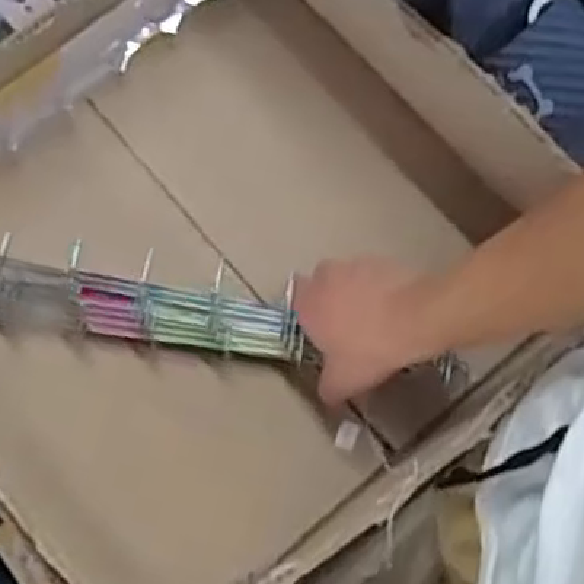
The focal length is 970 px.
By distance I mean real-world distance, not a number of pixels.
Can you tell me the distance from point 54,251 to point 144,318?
0.379 feet

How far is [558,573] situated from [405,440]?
0.852 feet

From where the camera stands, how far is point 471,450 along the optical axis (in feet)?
2.04

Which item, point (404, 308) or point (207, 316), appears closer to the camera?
point (404, 308)

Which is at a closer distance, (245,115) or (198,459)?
(198,459)

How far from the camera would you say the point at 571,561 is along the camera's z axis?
1.589 ft

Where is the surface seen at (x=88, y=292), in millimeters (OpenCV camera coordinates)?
(-161, 0, 763)

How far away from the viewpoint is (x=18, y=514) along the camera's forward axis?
615 mm

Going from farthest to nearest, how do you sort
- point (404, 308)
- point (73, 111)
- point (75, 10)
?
1. point (73, 111)
2. point (75, 10)
3. point (404, 308)

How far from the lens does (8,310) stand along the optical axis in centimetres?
78.8

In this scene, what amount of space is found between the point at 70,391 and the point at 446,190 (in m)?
0.35

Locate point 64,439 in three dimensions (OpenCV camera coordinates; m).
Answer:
(-0.177, 0.114, 0.760)

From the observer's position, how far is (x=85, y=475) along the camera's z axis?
75.3 cm

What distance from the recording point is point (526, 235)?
0.57m

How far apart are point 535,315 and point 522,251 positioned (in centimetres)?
4.1

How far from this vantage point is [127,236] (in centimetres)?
84.0

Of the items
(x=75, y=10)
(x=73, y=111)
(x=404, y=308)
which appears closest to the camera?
(x=404, y=308)

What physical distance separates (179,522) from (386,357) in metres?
0.22

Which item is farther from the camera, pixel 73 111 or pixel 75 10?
pixel 73 111

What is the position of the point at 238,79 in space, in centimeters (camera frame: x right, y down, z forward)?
(-4.8, -18.8, 84.9)

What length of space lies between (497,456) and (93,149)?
43.7cm

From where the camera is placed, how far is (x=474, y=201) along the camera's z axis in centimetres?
80.9

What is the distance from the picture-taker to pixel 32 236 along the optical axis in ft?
2.68
